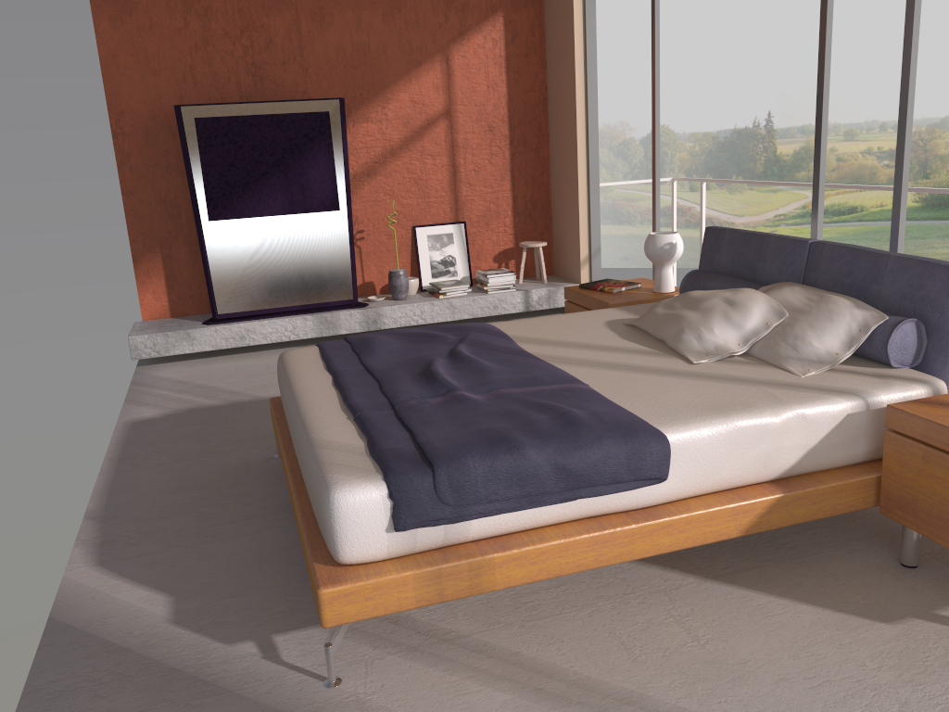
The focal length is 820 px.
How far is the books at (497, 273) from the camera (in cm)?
684.6
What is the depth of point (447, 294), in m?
6.771
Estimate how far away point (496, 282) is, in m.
6.843
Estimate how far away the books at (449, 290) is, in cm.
677.1
